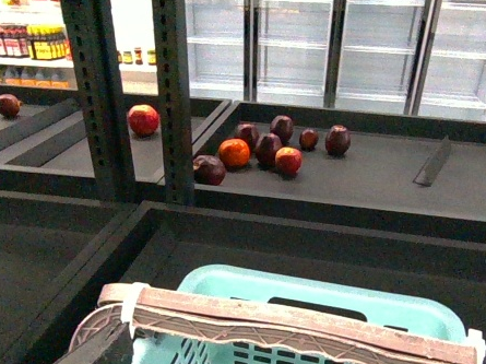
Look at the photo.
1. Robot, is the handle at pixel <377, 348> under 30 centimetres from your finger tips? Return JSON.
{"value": true}
